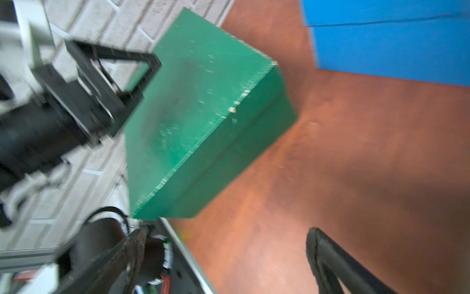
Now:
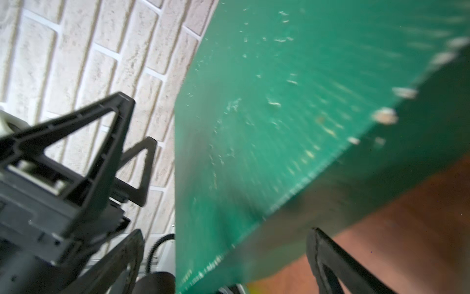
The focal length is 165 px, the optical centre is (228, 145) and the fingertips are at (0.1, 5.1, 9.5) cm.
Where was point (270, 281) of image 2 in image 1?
[195, 221]
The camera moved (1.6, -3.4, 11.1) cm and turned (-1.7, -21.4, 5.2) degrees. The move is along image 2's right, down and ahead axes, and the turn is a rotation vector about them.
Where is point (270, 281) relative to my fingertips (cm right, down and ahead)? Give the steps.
Same point in image 1: (195, 221)
Lens distortion: small
Corrected for the turn = (195, 221) rotated by (1.7, 21.4, -5.2) degrees = (264, 215)
Shift in y = 215 - 281 = -66 px
Pixels from centre = 215 - 145 = 70 px
Depth = (focal length × move down - pixels from centre × move ahead) / shift = (165 × (-3.4) - 70 × 11.1) / (-66) = (-561 - 777) / (-66) = -1338 / (-66) = 20.3 cm
Right of the camera ≈ 5.3 cm
Down from the camera ≈ 15.7 cm
From the fingertips = (right, down, depth) - fingertips = (5.3, 15.7, 20.3) - (0.1, 5.1, 9.5) = (5.2, 10.6, 10.8) cm
Would closing now pinch that exact spot? no
